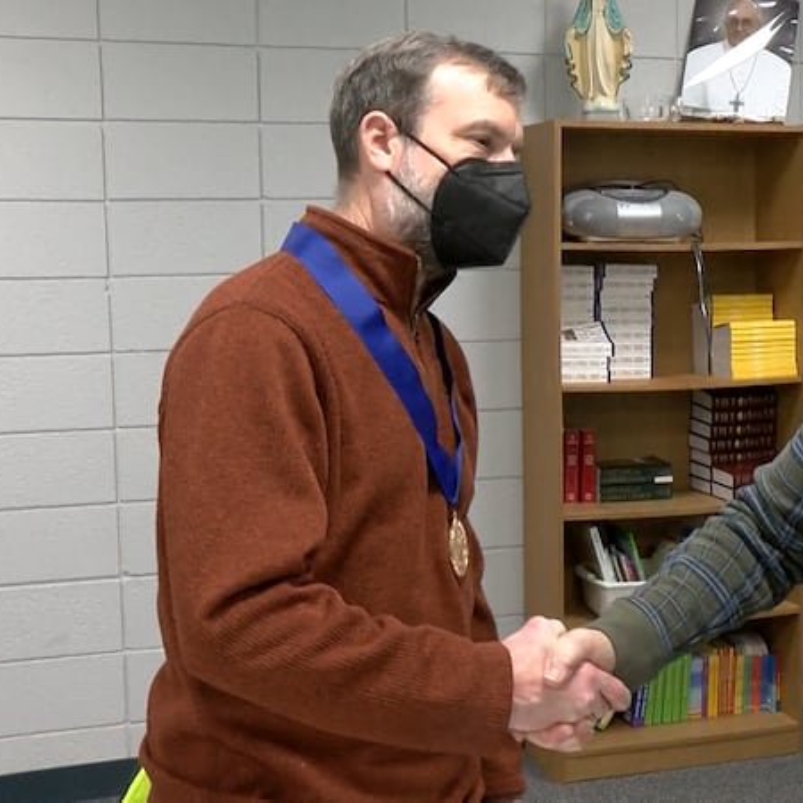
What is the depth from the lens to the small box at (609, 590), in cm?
380.3
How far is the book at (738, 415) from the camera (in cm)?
396.1
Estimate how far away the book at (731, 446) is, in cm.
396.5
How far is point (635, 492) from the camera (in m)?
3.881
